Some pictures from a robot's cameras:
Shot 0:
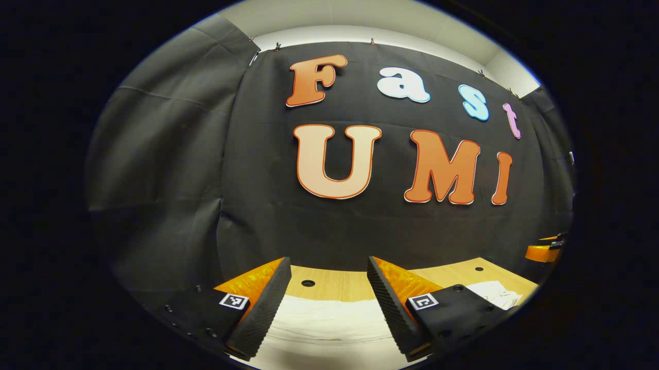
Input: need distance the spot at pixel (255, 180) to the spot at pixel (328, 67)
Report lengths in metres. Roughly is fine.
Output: 0.75 metres
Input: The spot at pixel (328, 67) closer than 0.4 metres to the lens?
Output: nope
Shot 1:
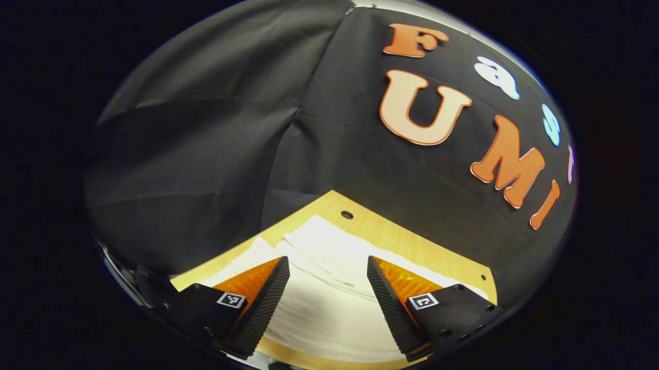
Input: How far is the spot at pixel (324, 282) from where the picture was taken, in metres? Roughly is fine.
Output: 0.25 metres
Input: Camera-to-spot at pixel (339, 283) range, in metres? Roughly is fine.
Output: 0.26 metres
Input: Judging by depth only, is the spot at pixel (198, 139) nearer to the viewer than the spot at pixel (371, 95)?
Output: yep
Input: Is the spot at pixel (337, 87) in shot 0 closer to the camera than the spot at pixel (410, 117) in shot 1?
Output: nope
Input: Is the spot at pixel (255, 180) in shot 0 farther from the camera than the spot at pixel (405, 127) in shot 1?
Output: yep
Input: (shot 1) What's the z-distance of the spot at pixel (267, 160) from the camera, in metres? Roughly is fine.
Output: 0.65 metres
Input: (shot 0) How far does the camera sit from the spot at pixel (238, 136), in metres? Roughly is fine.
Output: 0.63 metres
